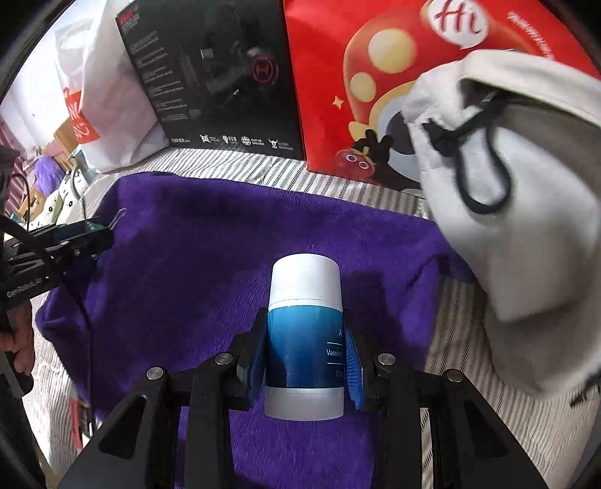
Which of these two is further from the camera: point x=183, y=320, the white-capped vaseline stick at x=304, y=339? point x=183, y=320
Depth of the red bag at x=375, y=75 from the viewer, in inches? 4.0in
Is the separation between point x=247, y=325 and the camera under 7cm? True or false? false
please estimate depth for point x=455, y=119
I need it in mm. 63mm
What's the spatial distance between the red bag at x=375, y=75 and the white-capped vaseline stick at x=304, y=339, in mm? 146mm
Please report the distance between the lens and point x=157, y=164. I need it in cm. 26.0cm
